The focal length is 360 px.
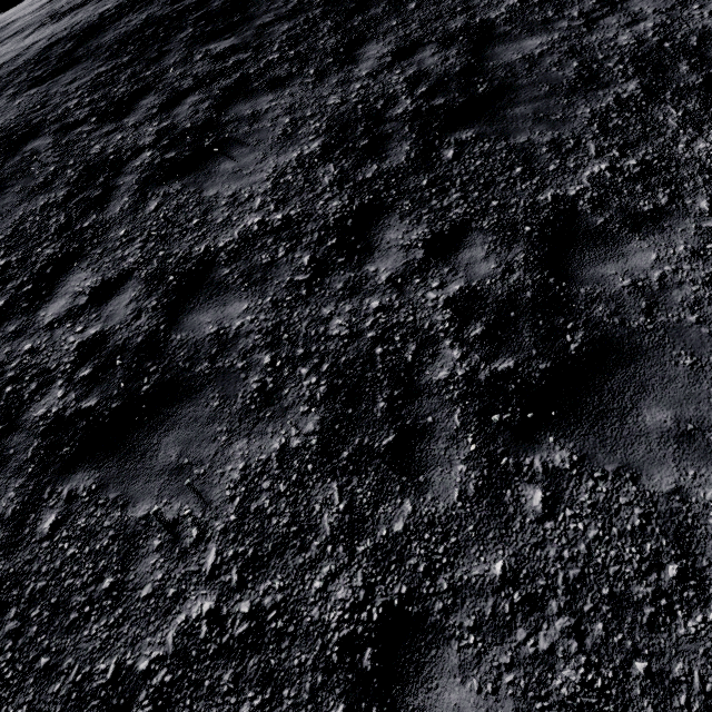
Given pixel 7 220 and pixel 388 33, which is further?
pixel 388 33

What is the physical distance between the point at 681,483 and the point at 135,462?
176 inches

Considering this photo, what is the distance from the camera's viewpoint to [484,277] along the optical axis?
3646mm

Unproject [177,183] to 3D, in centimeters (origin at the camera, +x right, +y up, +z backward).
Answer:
(-264, 255, -525)

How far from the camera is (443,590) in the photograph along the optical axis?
2514 millimetres

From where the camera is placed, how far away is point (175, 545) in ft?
9.62

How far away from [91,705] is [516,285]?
483cm

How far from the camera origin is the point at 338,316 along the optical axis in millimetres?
3709

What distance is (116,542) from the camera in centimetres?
302

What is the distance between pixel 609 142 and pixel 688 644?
4.86 meters

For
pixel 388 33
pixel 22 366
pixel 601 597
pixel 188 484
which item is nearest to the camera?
pixel 601 597

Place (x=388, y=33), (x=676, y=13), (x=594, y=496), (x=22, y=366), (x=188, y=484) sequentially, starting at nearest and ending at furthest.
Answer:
(x=594, y=496), (x=188, y=484), (x=22, y=366), (x=676, y=13), (x=388, y=33)

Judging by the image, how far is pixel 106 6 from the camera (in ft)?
30.6

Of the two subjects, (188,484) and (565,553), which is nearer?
(565,553)

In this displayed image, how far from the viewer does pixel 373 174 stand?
4625mm

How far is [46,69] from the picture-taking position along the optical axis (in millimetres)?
8094

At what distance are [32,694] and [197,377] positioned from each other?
8.54ft

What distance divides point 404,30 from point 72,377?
7331mm

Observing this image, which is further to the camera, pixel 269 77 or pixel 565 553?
pixel 269 77

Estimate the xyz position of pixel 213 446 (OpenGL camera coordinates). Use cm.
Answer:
(-132, -83, -328)

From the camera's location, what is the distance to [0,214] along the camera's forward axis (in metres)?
5.70

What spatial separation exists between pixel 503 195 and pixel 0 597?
6.18 meters

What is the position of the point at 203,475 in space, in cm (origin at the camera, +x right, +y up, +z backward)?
(-136, -106, -317)
